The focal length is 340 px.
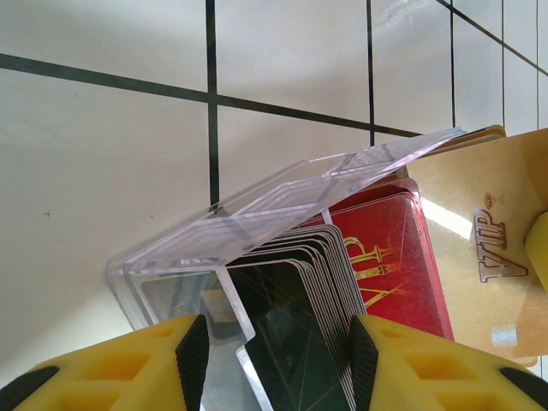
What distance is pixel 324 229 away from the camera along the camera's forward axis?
9.2 cm

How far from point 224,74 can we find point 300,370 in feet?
0.36

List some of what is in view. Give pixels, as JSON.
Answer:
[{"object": "clear box", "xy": [256, 214]}]

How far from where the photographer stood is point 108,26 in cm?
10.8

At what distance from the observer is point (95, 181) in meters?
0.11

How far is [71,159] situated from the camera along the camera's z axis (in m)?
0.10

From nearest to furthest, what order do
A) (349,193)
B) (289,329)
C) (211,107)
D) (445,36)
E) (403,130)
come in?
(289,329), (349,193), (211,107), (403,130), (445,36)

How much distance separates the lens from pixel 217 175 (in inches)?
5.19

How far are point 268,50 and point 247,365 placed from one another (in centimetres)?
12.4

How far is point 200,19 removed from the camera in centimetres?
12.8

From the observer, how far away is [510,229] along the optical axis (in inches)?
4.47

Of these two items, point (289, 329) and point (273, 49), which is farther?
point (273, 49)

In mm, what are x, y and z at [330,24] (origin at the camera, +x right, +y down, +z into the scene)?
(29, -93, 170)

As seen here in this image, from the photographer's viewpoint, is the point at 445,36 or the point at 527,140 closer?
the point at 527,140

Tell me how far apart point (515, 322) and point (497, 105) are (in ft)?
0.82

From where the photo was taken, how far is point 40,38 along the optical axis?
0.319 ft

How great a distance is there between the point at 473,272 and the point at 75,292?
134 millimetres

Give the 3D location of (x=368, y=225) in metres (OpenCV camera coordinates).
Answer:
(0.031, 0.006, 0.108)
